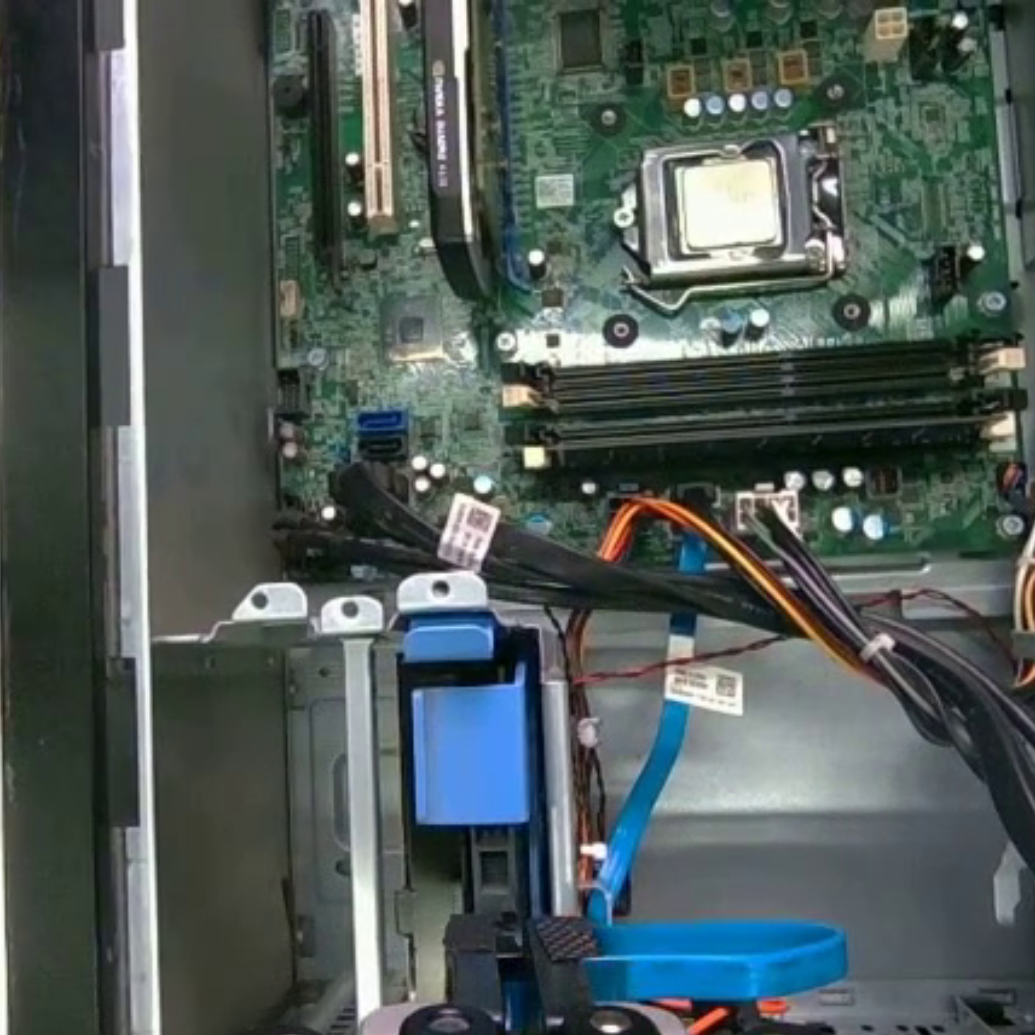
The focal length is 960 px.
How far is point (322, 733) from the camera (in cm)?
34.4
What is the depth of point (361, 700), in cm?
18.9
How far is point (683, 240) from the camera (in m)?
0.320
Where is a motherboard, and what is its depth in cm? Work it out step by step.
Location: (610, 252)
Edge pixels: (276, 278), (1012, 278)
Apparent size = 1012 - 276 = 736 px
True size ≈ 24.8 cm
Depth = focal length · true size / apparent size = 960 · 24.8 / 736 = 32.3 cm
